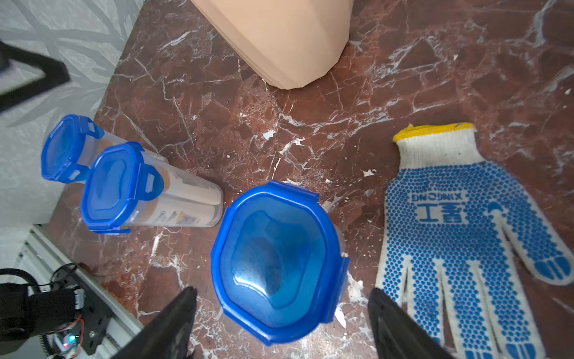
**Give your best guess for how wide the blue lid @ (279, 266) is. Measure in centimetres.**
8.5 centimetres

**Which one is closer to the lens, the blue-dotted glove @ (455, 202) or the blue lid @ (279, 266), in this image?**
The blue lid

